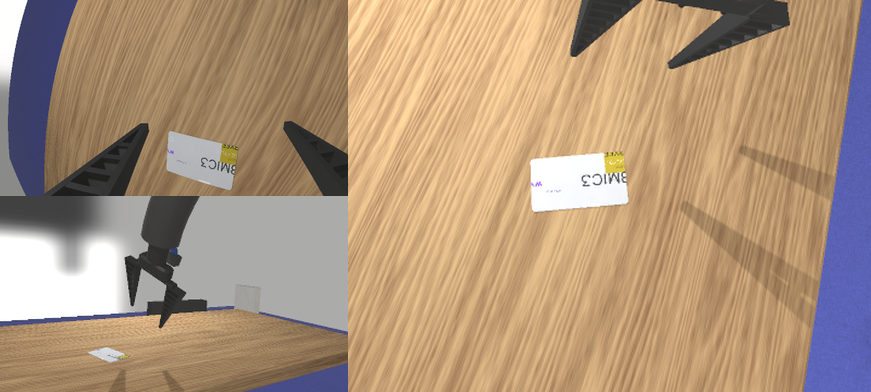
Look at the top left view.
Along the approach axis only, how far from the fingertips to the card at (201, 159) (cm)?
7.7
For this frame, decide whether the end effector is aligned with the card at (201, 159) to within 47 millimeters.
no
